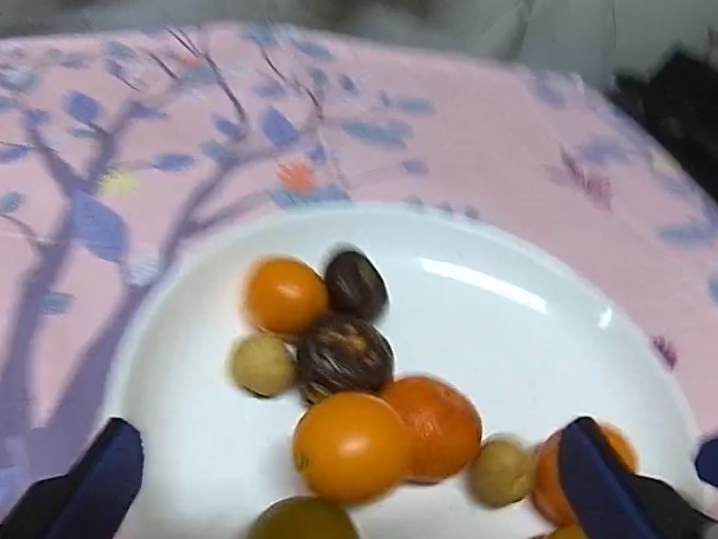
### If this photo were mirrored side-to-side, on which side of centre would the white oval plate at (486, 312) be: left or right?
left

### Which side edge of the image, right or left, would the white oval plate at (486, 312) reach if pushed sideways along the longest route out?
left

